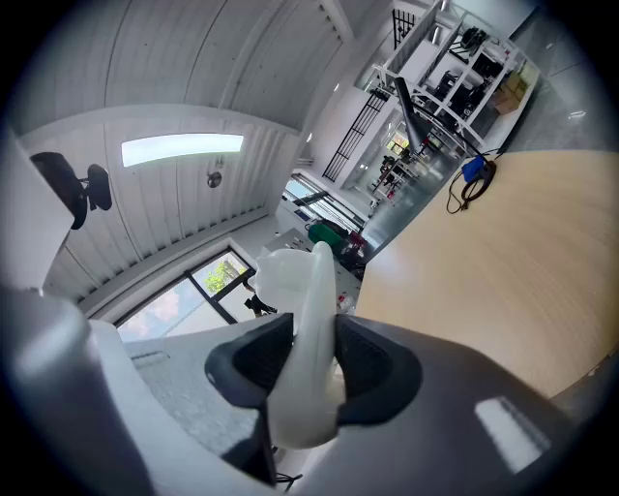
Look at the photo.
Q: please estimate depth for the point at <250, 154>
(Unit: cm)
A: Looks like 174.4 centimetres.
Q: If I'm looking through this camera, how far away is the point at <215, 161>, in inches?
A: The depth is 54.1 inches.
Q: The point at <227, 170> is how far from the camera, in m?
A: Approximately 1.627 metres.
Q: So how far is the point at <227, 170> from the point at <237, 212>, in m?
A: That's roughly 0.872 metres.
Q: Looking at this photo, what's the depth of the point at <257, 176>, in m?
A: It's roughly 2.193 metres from the lens.
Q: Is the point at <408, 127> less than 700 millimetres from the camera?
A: yes
